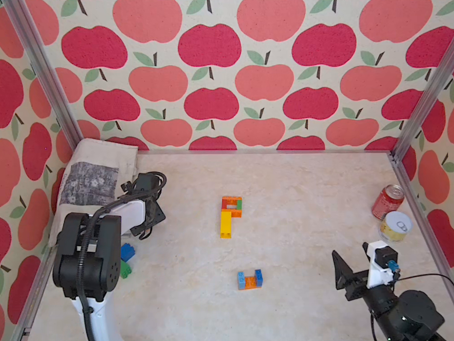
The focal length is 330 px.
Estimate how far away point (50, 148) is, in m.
1.08
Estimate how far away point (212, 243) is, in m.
1.00
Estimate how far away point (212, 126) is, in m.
1.20
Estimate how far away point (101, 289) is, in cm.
54.2
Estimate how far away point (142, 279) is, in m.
0.93
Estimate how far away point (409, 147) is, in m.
1.22
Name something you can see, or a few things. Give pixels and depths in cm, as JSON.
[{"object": "yellow tin can", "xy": [394, 226], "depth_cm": 96.2}, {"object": "red soda can", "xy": [390, 198], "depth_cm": 96.5}]
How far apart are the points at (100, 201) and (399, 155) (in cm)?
109.0
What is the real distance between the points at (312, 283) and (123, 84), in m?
0.84
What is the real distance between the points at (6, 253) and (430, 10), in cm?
128.8
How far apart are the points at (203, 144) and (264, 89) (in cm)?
31.7
